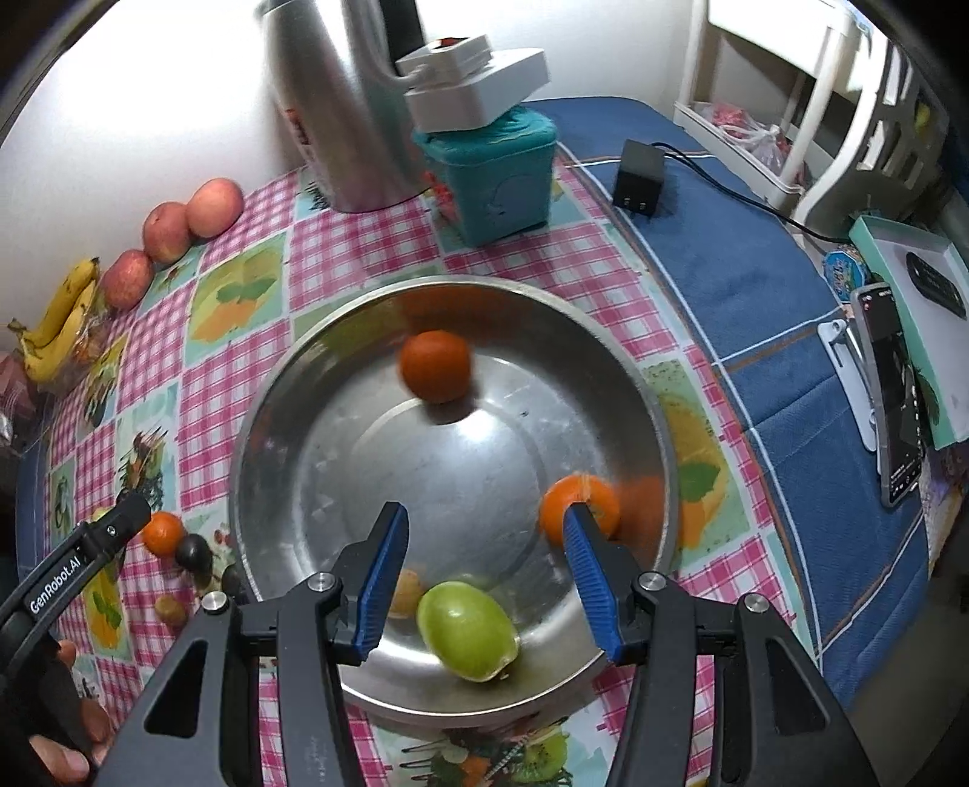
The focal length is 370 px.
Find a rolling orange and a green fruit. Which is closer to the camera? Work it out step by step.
Rolling orange: at (435, 366), depth ≈ 18.5 cm
Green fruit: at (469, 630), depth ≈ 13.8 cm
Comparison: 13.8 < 18.5
Closer to the camera: green fruit
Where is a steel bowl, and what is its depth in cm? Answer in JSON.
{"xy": [284, 424], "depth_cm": 20.0}
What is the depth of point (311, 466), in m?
0.206
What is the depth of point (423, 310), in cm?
21.1
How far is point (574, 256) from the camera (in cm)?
24.3
